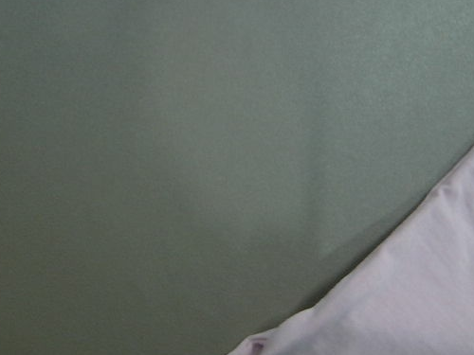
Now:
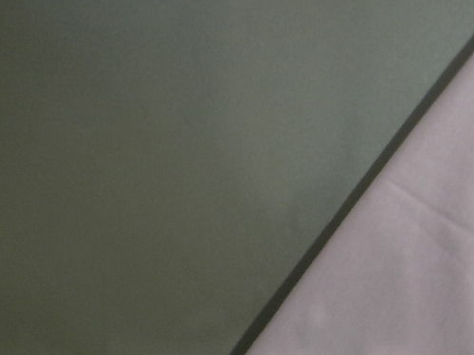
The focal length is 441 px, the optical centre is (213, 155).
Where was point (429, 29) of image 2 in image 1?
[225, 32]
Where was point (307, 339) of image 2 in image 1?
out of view
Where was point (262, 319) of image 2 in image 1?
out of view
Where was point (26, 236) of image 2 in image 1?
out of view
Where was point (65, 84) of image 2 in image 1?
out of view
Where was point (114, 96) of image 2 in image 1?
out of view
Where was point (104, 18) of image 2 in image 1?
out of view
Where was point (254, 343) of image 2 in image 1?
out of view
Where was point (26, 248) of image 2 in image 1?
out of view
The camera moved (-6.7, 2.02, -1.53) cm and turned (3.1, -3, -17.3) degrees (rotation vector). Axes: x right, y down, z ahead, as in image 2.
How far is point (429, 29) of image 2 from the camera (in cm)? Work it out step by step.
Match in image 1: (225, 32)
Lens distortion: small
Without the rotation = (225, 32) rotated by (-3.1, 3, 17.3) degrees = (280, 69)
Disparity in x = 280 - 429 = -149 px
Pixels from centre = 280 - 213 = 67 px
Depth = (focal length · move right - pixels from centre · move ahead) / disparity = (441 · (-6.7) - 67 · (-1.53)) / (-149) = (-2954.7 - (-102.51)) / (-149) = -2852.19 / (-149) = 19.1 cm
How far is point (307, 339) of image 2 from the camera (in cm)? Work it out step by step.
Match in image 1: out of view, so can't triangulate
Estimated depth ≈ 17.0 cm
